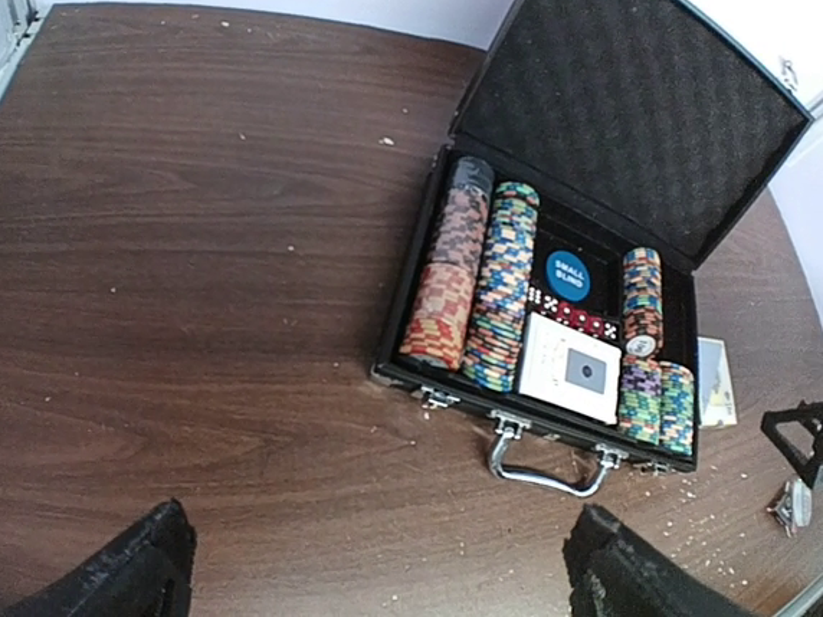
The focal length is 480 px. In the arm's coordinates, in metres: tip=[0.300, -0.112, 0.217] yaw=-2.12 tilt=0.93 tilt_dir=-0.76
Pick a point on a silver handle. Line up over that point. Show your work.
Silver handle: at (508, 430)
Where the gripper would land: (285, 521)
Error right in the image ≈ 0.143 m
Error up in the image ≈ 0.061 m
Image right, in the arm's axes = (cos(yaw), sin(yaw)) = (cos(-2.12), sin(-2.12)) = (-0.522, -0.853)
Image up, in the arm's axes = (-sin(yaw), cos(yaw)) = (0.853, -0.522)
Move = error right · image right + error up · image up = 0.143 · (-0.522, -0.853) + 0.061 · (0.853, -0.522) = (-0.023, -0.154) m
Goal = tip + move = (0.300, -0.112) + (-0.023, -0.154) = (0.277, -0.266) m
Length of the move = √((-0.023)² + (-0.154)²) = 0.156 m
Lined up before the move (within 0.02 m)? 0.156 ≥ 0.02, so no
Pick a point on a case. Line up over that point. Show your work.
Case: at (610, 98)
Where the gripper would land: (285, 521)
Error right in the image ≈ 0.222 m
Error up in the image ≈ 0.306 m
Image right, in the arm's axes = (cos(yaw), sin(yaw)) = (cos(-2.12), sin(-2.12)) = (-0.522, -0.853)
Image up, in the arm's axes = (-sin(yaw), cos(yaw)) = (0.853, -0.522)
Move = error right · image right + error up · image up = 0.222 · (-0.522, -0.853) + 0.306 · (0.853, -0.522) = (0.145, -0.349) m
Goal = tip + move = (0.300, -0.112) + (0.145, -0.349) = (0.445, -0.461) m
Length of the move = √(0.145² + (-0.349)²) = 0.378 m
Lined up before the move (within 0.02 m)? 0.378 ≥ 0.02, so no
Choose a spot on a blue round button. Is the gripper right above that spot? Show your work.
Blue round button: at (569, 278)
Where the gripper would land: (285, 521)
Error right in the image ≈ 0.228 m
Error up in the image ≈ 0.197 m
Image right, in the arm's axes = (cos(yaw), sin(yaw)) = (cos(-2.12), sin(-2.12)) = (-0.522, -0.853)
Image up, in the arm's axes = (-sin(yaw), cos(yaw)) = (0.853, -0.522)
Move = error right · image right + error up · image up = 0.228 · (-0.522, -0.853) + 0.197 · (0.853, -0.522) = (0.049, -0.297) m
Goal = tip + move = (0.300, -0.112) + (0.049, -0.297) = (0.349, -0.409) m
Length of the move = √(0.049² + (-0.297)²) = 0.301 m
Lined up (within 0.02 m)? 0.301 ≥ 0.02, so no
